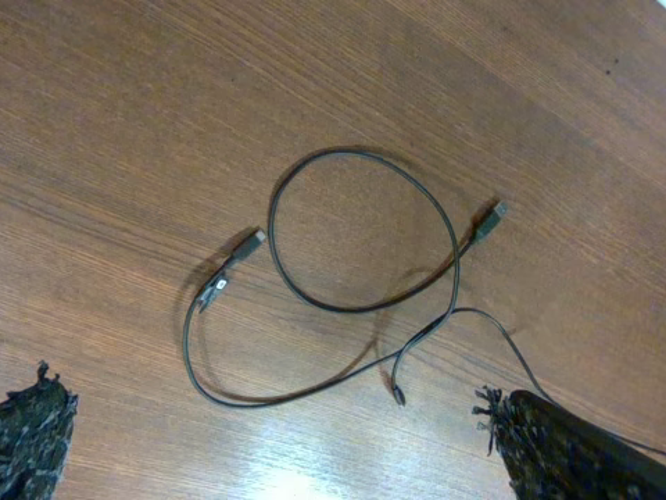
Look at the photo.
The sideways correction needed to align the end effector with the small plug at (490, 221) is 18.3 cm to the right.
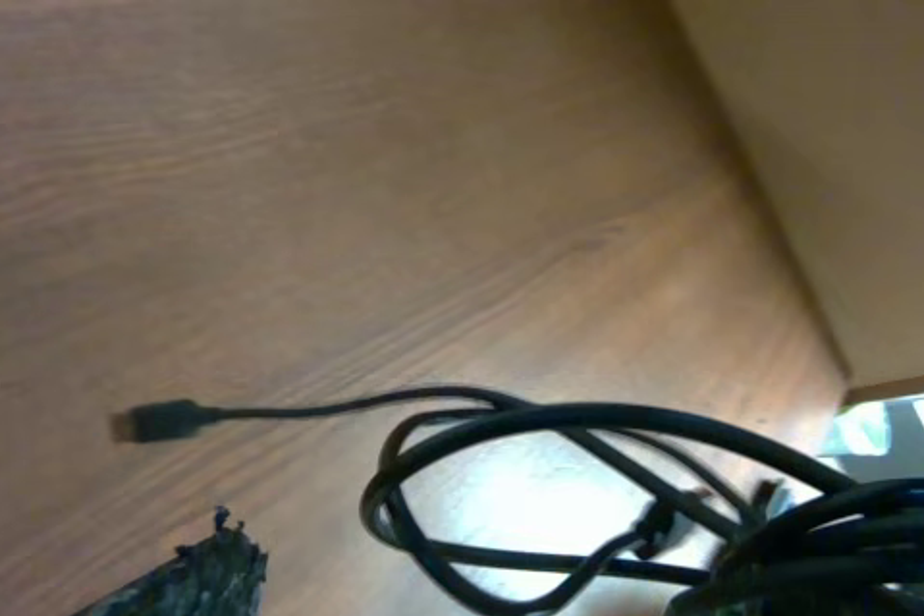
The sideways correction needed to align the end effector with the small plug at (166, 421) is 18.1 cm to the left.
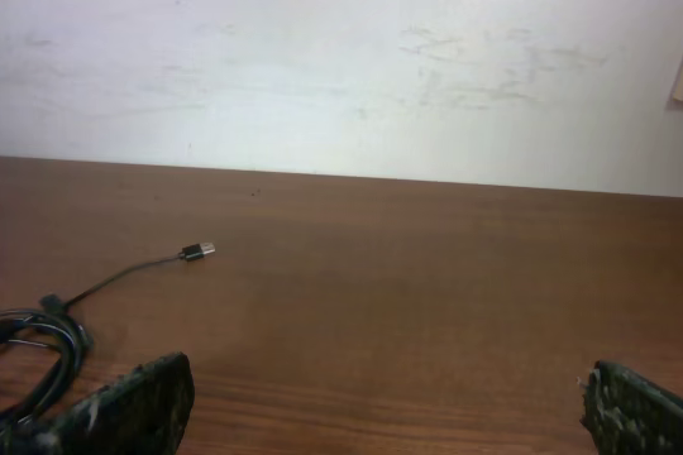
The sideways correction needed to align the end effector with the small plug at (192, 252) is 21.2 cm to the left.
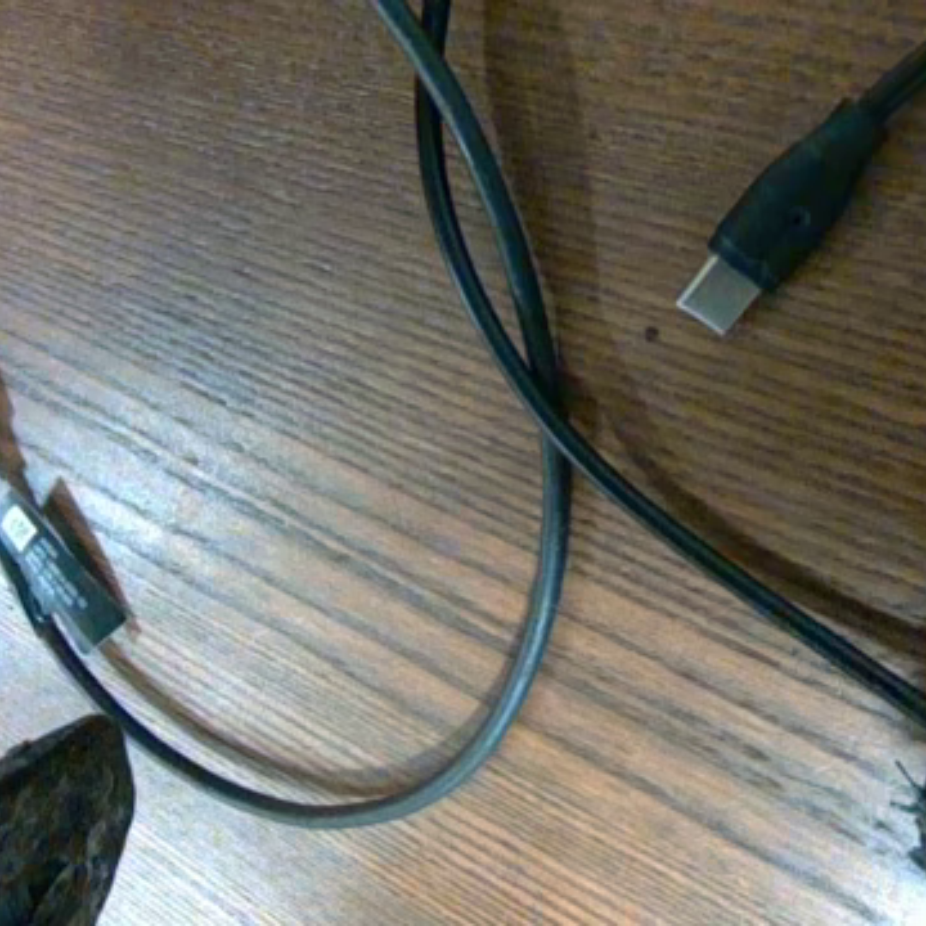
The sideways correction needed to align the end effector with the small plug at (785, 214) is 2.8 cm to the right.
